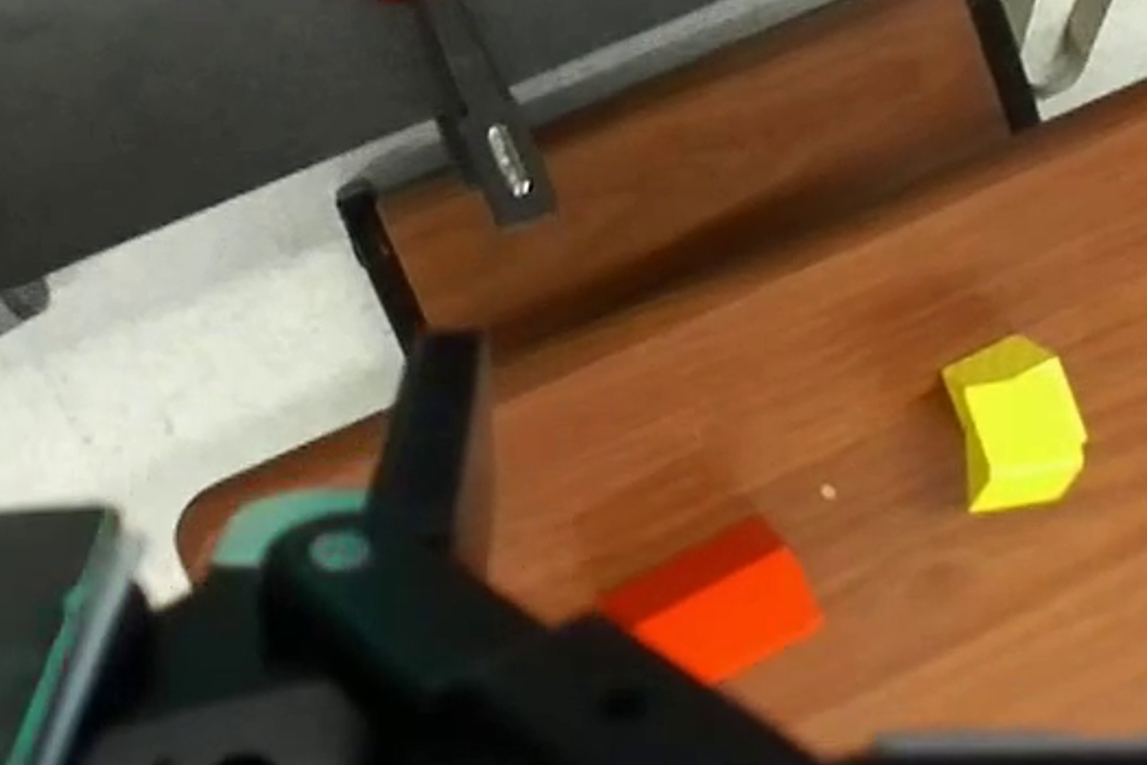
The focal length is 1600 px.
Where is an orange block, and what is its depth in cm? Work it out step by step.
Position in the image: (715, 608)
Opposite edges: (682, 554), (744, 670)
Size in pixels = sqrt((744 - 682)**2 + (670 - 554)**2) = 132 px
Real size ~ 3.9 cm
Distance from the camera = focal length * real size / size in pixels = 1600 * 3.9 / 132 = 47.3 cm
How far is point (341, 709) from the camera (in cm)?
10.7
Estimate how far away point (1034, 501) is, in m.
0.532
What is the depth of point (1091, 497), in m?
0.536
